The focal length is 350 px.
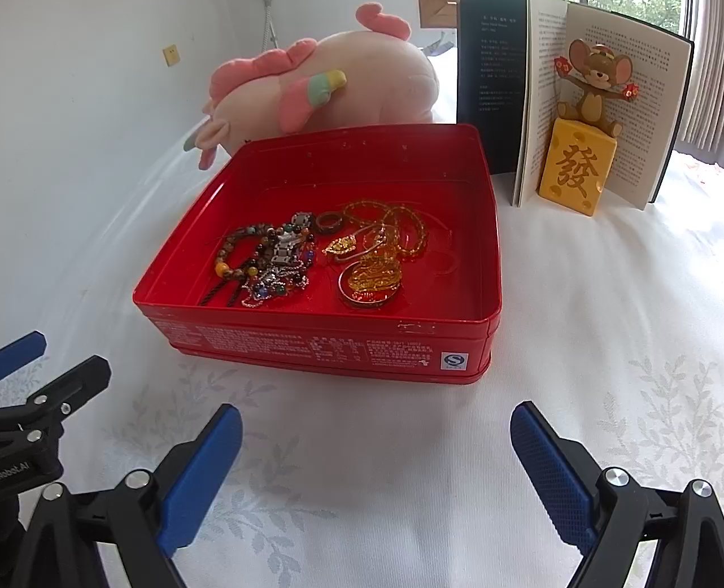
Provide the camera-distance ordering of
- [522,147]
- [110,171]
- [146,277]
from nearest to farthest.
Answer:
1. [146,277]
2. [522,147]
3. [110,171]

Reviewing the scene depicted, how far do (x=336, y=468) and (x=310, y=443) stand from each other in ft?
0.08

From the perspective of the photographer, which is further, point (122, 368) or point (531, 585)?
point (122, 368)

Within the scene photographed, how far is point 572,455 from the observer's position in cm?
7.2

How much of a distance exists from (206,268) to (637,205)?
466 mm

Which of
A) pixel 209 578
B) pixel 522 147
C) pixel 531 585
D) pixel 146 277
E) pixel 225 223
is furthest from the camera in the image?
pixel 225 223

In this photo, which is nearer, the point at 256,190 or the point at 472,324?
the point at 472,324

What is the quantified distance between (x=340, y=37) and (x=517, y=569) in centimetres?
50.1

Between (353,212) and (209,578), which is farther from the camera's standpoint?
(353,212)

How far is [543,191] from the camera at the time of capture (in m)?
0.32

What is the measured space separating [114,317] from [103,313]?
2.8cm

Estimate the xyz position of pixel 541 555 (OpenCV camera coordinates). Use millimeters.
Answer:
(97, 142, 129)

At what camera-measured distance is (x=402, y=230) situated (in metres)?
0.31

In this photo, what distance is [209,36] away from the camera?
3.980 ft

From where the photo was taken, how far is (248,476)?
190mm

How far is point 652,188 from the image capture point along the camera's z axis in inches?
10.59

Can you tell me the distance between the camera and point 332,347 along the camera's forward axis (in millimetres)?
198

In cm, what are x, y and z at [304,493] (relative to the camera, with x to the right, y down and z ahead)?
(-3.6, 11.8, 18.0)

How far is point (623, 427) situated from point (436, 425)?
0.415 ft

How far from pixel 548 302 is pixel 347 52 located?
1.074ft

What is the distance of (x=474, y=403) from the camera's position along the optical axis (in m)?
0.20

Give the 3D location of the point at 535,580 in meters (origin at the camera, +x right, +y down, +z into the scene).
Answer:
(0.092, 0.153, 0.120)

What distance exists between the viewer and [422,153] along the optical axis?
33.0 centimetres
